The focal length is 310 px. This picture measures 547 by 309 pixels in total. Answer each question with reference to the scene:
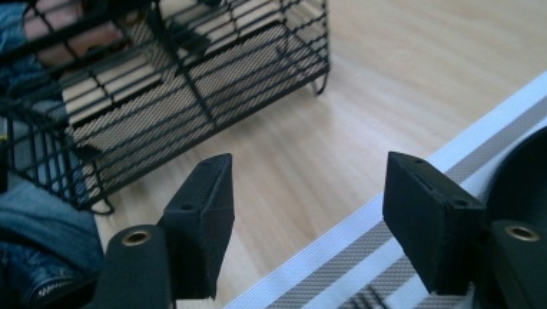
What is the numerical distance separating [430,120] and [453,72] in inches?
2.12

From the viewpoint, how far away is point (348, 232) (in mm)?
189

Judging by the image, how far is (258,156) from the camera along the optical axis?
0.770ft

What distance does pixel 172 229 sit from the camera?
0.228 feet

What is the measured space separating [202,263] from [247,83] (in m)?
0.23

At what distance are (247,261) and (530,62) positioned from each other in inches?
10.14

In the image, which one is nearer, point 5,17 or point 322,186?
point 322,186

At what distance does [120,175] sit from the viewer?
0.821ft

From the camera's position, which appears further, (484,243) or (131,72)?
(131,72)

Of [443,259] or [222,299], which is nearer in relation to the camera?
[443,259]

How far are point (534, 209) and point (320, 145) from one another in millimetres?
134

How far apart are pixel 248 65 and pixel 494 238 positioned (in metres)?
0.26

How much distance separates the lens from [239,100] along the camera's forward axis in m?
0.27

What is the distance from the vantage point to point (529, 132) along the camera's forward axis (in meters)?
0.20

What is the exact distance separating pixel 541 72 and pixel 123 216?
32.7 centimetres

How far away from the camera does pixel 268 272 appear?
7.32 inches

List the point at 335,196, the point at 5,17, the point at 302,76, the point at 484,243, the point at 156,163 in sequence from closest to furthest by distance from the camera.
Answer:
the point at 484,243, the point at 335,196, the point at 156,163, the point at 302,76, the point at 5,17

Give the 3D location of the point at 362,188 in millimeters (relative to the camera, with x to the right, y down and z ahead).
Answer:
(59, 22, 203)

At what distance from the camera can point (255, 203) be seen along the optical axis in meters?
0.21

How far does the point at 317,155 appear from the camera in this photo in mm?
225

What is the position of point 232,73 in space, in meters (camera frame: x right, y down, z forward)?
(-0.038, -0.075, 0.290)

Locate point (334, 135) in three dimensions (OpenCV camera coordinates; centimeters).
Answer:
(4.6, -1.4, 23.1)

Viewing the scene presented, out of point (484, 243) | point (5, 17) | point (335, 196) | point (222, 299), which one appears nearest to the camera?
point (484, 243)
